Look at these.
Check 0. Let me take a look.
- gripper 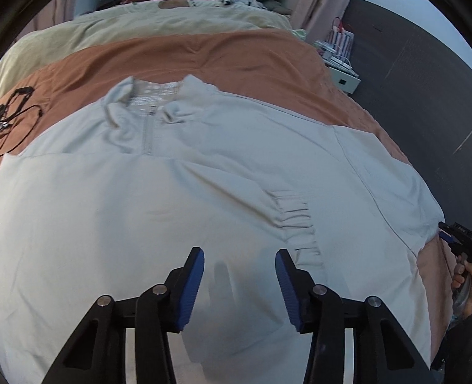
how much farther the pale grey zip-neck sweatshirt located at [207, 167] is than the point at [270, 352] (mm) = 94
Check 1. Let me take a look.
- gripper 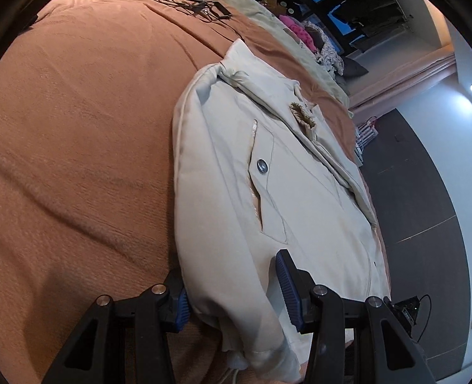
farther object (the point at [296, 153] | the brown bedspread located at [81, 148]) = point at [296, 153]
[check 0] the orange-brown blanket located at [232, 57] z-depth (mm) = 408
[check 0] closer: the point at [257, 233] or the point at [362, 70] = point at [257, 233]
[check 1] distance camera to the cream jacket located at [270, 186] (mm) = 190
